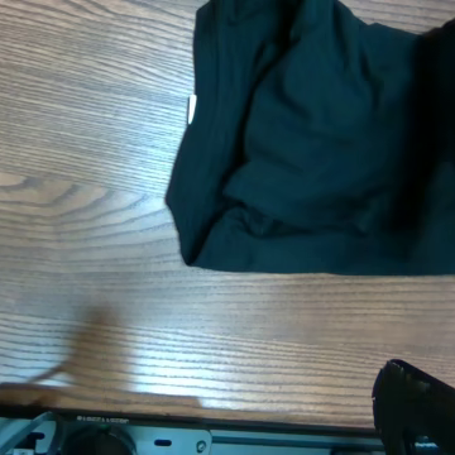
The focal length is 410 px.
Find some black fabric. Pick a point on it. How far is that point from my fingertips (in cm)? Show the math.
Where the fingertips would meet: at (179, 373), depth: about 9.5 cm
Black fabric: at (317, 187), depth: about 37.6 cm
Forward = object depth - fingertip depth = 37.6 - 9.5 = 28.1 cm
Right of the fingertips: about 12.4 cm
Down from the fingertips: about -7.1 cm
Total distance = sqrt(forward^2 + right^2 + down^2) = sqrt(28.1^2 + 12.4^2 + (-7.1)^2) = 31.5 cm
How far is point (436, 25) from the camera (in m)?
0.396
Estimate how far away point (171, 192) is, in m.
0.370
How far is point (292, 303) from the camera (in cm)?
40.3
